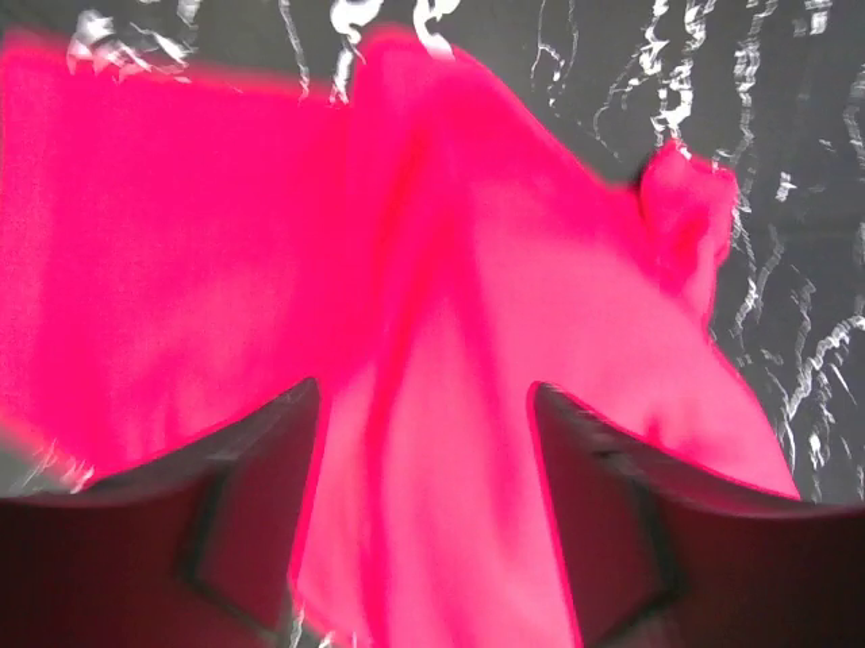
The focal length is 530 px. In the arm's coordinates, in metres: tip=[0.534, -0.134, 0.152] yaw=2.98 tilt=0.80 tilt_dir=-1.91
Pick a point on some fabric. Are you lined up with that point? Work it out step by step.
Fabric: pixel (220, 239)
Spot straight below the gripper: (385, 344)
Gap right in the picture ≈ -0.082 m
Gap up in the picture ≈ 0.053 m
Picture right, in the arm's axes = (cos(yaw), sin(yaw)) = (cos(2.98), sin(2.98)) = (-0.987, 0.161)
Picture up, in the arm's axes = (-sin(yaw), cos(yaw)) = (-0.161, -0.987)
Move = gap right · picture right + gap up · picture up = -0.082 · (-0.987, 0.161) + 0.053 · (-0.161, -0.987) = (0.072, -0.066) m
New position = tip + move = (0.534, -0.134) + (0.072, -0.066) = (0.606, -0.200) m
Length of the move = √(0.072² + (-0.066)²) = 0.098 m
Lined up (within 0.02 m)? 0.098 ≥ 0.02, so no
